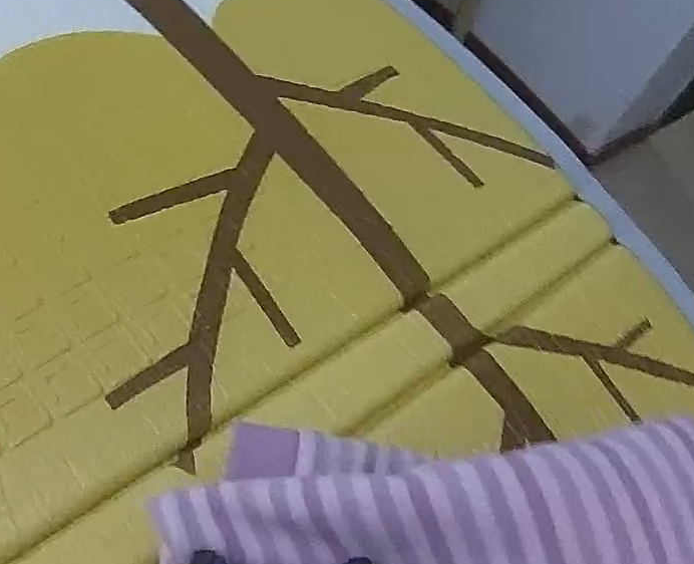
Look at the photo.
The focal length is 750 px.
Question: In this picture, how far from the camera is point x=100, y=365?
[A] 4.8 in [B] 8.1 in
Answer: [B]

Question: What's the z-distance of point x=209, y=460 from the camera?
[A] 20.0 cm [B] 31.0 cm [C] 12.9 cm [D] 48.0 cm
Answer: [A]

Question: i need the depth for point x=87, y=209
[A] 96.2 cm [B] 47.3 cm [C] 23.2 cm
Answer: [C]

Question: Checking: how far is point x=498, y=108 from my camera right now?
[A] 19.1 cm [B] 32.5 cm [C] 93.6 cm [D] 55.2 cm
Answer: [B]

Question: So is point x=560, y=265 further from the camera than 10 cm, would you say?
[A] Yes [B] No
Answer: [A]

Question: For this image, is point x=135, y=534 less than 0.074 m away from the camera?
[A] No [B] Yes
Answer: [A]

